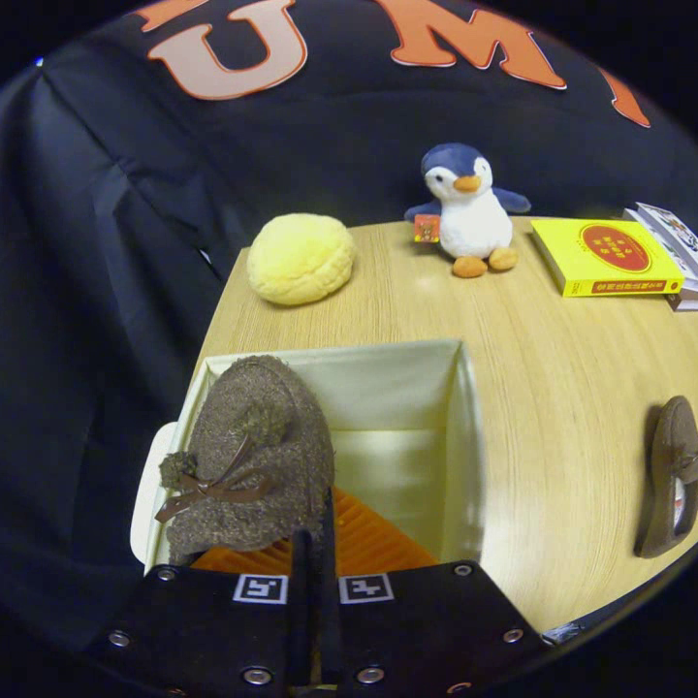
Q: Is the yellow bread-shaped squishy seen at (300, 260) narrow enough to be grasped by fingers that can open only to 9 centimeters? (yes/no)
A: No
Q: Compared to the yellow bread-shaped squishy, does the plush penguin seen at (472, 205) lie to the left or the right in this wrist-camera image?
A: Right
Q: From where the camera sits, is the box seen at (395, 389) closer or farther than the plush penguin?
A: Closer
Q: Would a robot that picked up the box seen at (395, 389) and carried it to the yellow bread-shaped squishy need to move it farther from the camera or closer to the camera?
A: Farther
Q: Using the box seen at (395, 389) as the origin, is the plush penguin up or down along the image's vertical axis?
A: Up
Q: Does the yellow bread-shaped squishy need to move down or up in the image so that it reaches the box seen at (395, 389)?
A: Down
